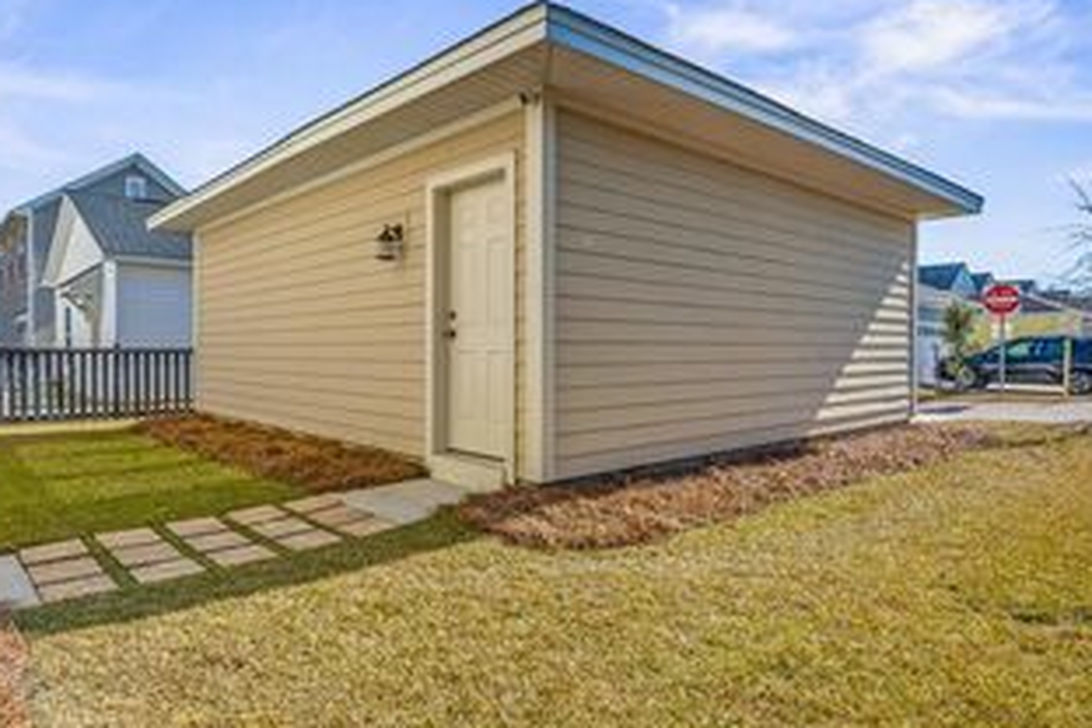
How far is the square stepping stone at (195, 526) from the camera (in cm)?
462.1
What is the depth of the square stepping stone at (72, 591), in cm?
345.3
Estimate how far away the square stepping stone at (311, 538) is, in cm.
430.1
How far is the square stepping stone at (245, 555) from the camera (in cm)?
402.0
